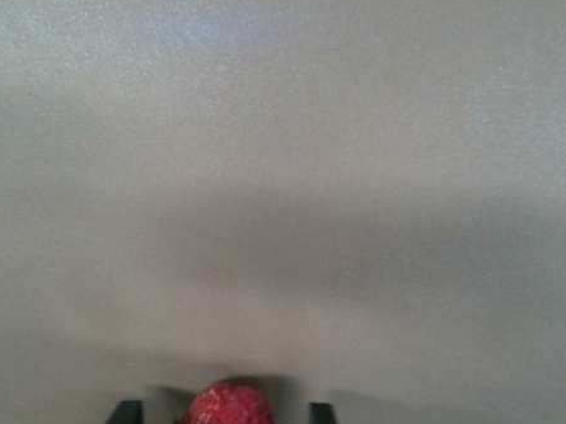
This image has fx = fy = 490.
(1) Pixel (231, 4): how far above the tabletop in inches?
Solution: 0.0
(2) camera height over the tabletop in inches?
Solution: 5.9
